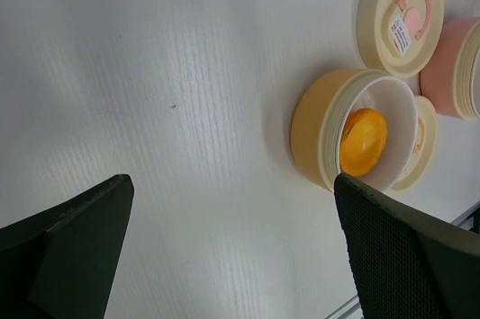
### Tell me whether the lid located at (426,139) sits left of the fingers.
No

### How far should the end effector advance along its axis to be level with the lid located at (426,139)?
Approx. 189 millimeters

